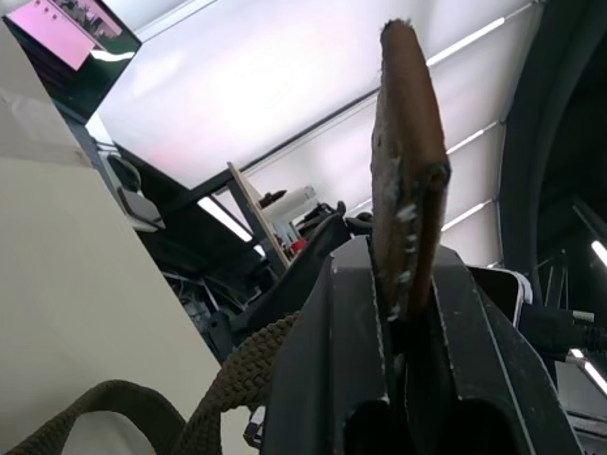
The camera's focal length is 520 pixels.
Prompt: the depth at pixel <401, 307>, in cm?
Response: 6.9 cm

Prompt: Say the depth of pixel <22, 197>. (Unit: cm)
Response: 43.4 cm

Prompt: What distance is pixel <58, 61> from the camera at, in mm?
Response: 1009 mm

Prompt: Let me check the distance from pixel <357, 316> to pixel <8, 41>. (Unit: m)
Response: 0.668 m

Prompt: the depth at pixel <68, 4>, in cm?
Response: 96.2 cm

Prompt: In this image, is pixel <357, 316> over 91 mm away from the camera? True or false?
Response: False

